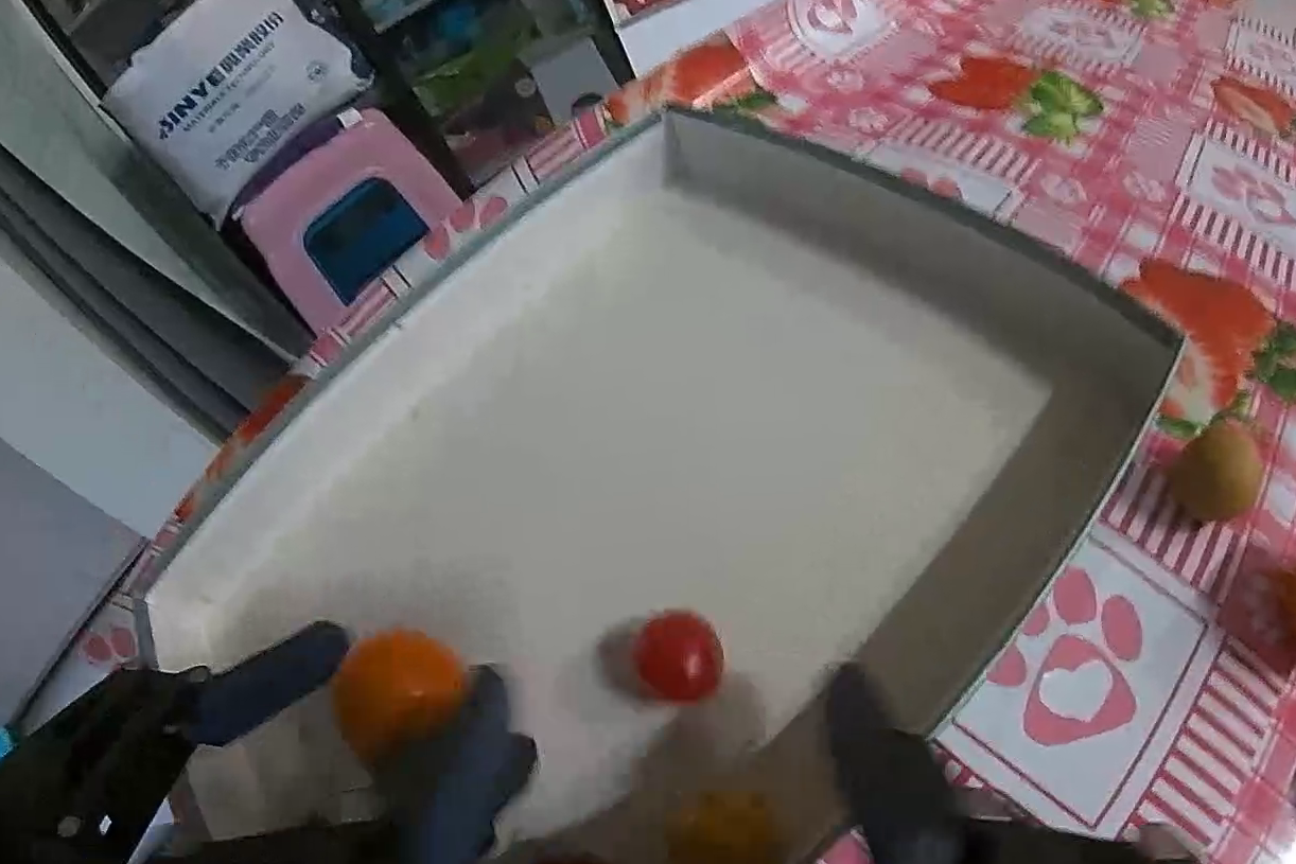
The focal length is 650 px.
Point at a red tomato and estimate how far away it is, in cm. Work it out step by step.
Location: (679, 655)
Edges: (630, 658), (723, 658)
Apparent size = 723 − 630 = 93 px
Real size ≈ 2.2 cm
Depth = focal length × real size ÷ apparent size = 650 × 2.2 ÷ 93 = 15.4 cm
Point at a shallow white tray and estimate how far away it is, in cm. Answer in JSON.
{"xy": [898, 195], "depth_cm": 17.6}
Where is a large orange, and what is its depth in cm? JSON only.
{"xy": [398, 689], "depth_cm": 13.8}
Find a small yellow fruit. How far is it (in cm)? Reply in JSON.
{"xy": [721, 835], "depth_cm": 12.2}
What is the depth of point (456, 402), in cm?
22.6
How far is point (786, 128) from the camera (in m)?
0.259
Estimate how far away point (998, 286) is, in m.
0.167
